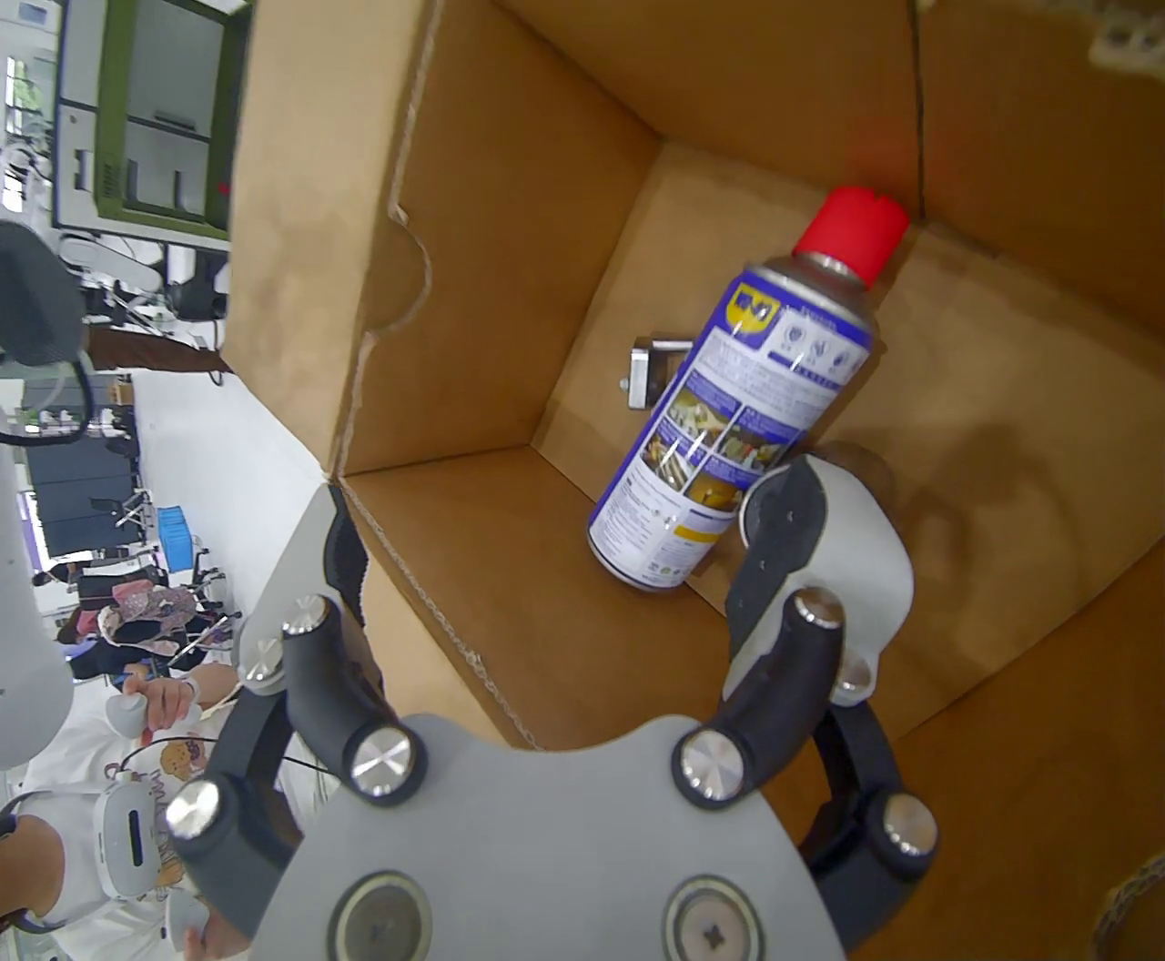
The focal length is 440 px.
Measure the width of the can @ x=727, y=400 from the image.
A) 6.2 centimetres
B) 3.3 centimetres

A) 6.2 centimetres

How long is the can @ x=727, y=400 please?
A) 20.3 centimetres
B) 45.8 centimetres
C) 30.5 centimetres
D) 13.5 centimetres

A) 20.3 centimetres

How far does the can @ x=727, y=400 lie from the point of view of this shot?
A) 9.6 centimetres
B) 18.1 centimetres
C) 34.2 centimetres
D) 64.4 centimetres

B) 18.1 centimetres

